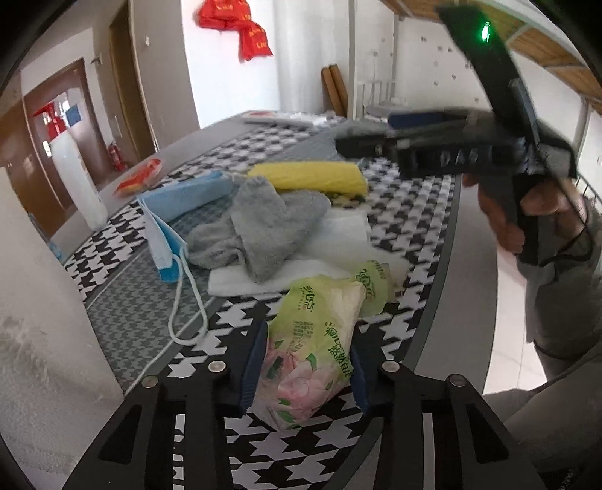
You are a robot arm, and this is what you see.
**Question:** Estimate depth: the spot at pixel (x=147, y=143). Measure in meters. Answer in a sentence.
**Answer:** Looking through the camera, the spot at pixel (x=147, y=143) is about 1.89 meters away.

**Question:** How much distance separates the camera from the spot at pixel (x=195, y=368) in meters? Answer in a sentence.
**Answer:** The image puts the spot at pixel (x=195, y=368) at a depth of 0.12 meters.

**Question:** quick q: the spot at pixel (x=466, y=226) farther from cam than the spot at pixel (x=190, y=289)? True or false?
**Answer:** true

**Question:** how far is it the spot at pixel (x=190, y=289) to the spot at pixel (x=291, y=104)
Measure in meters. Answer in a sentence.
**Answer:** The straight-line distance between the spot at pixel (x=190, y=289) and the spot at pixel (x=291, y=104) is 1.94 meters.

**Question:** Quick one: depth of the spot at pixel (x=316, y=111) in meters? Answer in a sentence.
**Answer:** The spot at pixel (x=316, y=111) appears at a camera distance of 1.88 meters.

